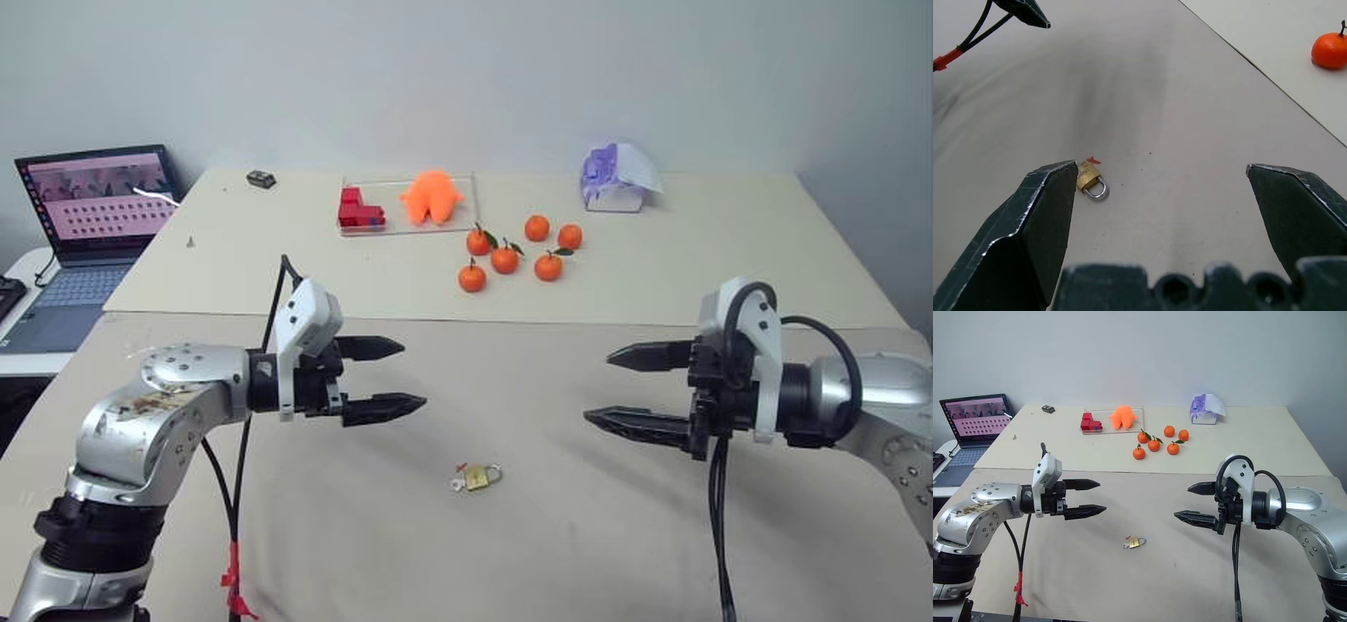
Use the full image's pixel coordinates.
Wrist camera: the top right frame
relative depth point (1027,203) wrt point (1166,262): -14 centimeters
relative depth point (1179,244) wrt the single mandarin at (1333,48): -8 centimeters
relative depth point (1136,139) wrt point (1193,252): 7 centimeters
